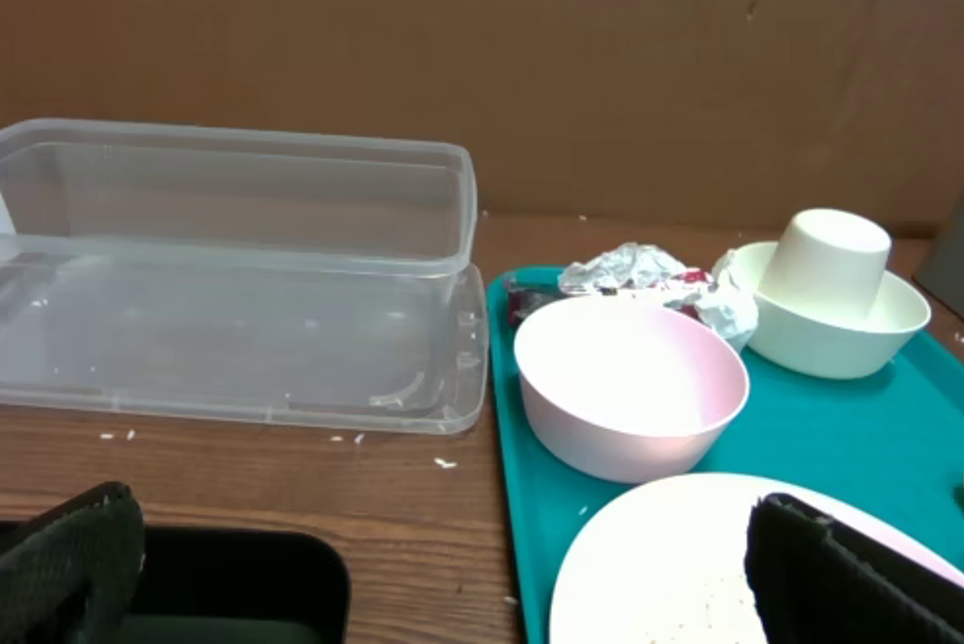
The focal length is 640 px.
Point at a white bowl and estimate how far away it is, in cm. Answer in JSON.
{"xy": [634, 380], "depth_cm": 37.4}
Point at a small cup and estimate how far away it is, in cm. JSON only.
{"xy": [826, 271], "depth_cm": 38.4}
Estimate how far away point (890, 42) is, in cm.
52.9
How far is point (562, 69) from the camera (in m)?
0.543
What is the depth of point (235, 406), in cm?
35.1
